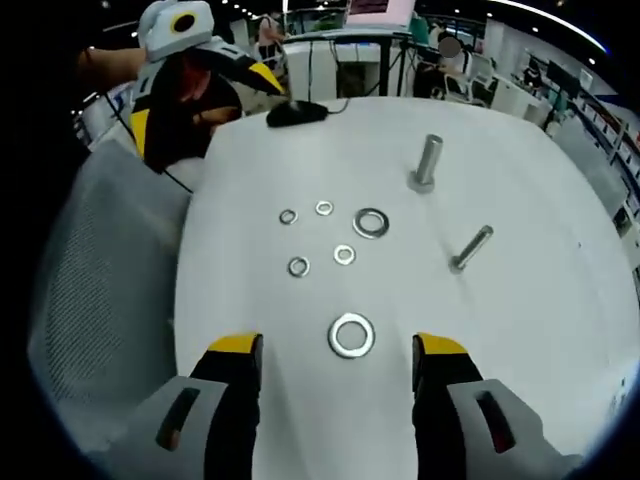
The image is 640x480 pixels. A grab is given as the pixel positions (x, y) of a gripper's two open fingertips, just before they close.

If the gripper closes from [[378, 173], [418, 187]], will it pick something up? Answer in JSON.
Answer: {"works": false, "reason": "misses"}

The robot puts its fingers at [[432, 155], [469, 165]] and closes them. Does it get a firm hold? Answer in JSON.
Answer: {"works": false, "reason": "finger_hits_object"}

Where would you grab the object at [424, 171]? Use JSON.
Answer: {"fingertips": [[406, 156], [448, 168]]}

